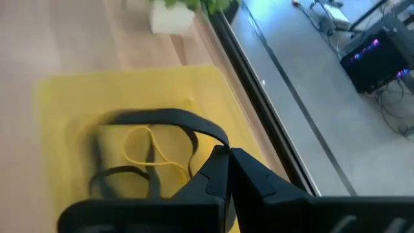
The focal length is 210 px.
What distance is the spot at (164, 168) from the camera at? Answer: The depth is 23.9 centimeters.
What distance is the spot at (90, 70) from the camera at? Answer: The depth is 26.1 centimeters.
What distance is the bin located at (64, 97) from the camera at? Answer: The depth is 18.3 centimeters.
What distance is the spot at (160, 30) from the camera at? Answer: The depth is 32.9 centimeters.
